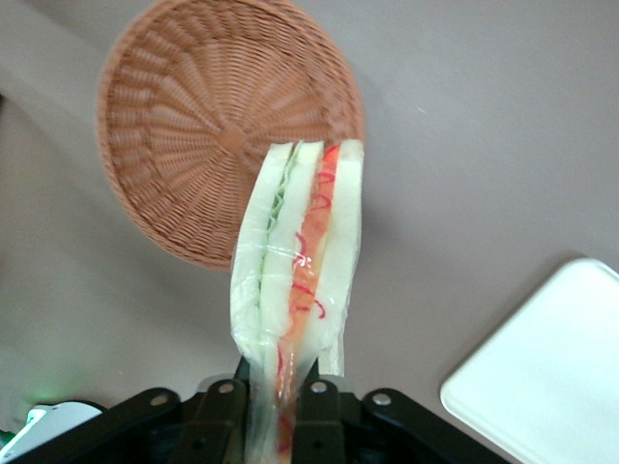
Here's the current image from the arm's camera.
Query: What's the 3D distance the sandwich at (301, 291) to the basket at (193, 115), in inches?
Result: Straight line: 13.8 inches.
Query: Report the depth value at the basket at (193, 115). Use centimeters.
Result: 43.5 centimeters.
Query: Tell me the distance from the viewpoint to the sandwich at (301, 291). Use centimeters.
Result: 15.4 centimeters, roughly.
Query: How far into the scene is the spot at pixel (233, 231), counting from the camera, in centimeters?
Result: Roughly 46.4 centimeters from the viewpoint.
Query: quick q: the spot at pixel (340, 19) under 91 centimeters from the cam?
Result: Yes
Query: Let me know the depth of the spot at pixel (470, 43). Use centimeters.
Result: 38.8 centimeters, roughly.
